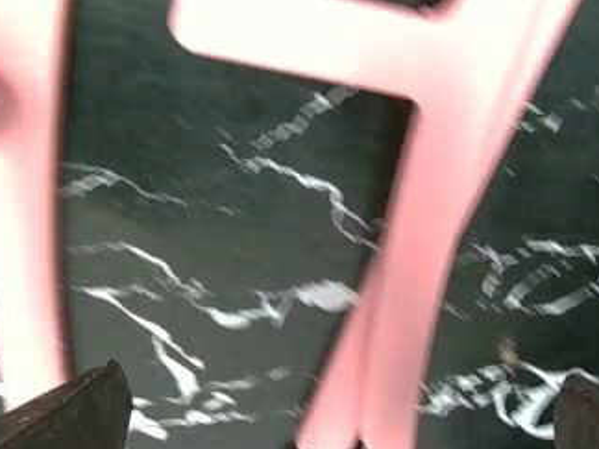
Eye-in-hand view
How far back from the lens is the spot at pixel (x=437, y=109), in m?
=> 0.150 m
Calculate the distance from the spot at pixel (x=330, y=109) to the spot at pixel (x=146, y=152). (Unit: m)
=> 0.042 m
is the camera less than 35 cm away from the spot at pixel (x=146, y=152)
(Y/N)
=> Y
